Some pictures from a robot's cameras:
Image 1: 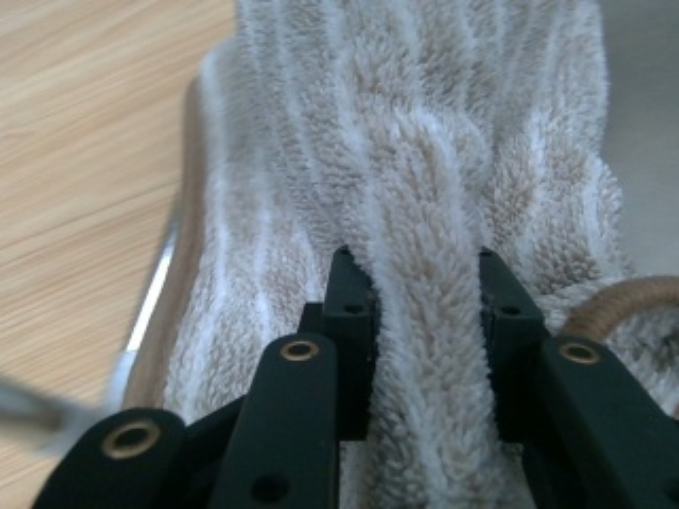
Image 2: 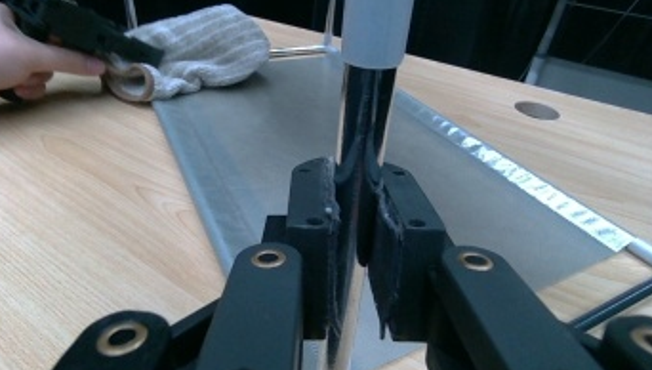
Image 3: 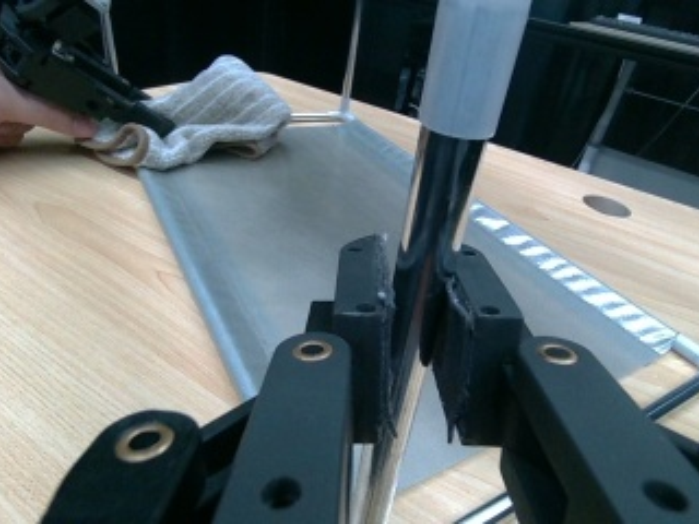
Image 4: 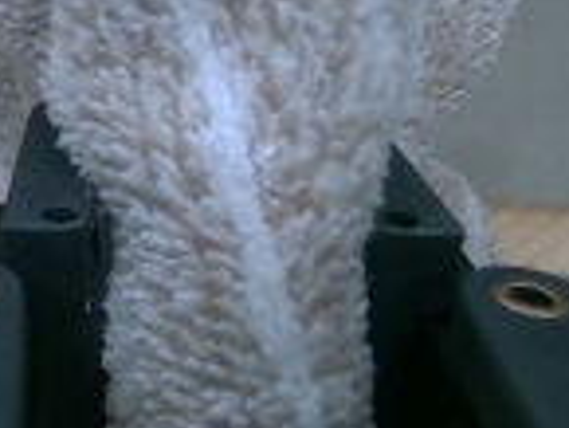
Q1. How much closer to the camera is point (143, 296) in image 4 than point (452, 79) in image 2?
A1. 47.5 centimeters.

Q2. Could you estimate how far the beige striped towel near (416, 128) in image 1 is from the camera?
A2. Approximately 9.5 centimeters.

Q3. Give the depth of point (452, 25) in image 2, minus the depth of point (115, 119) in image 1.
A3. 149.0 centimeters.

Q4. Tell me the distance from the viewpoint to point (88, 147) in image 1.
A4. Approximately 19.0 centimeters.

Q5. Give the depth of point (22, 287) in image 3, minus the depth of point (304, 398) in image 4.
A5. 19.9 centimeters.

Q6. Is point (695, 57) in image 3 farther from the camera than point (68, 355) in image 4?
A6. Yep.

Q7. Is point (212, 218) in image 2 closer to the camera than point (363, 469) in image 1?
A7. Nope.

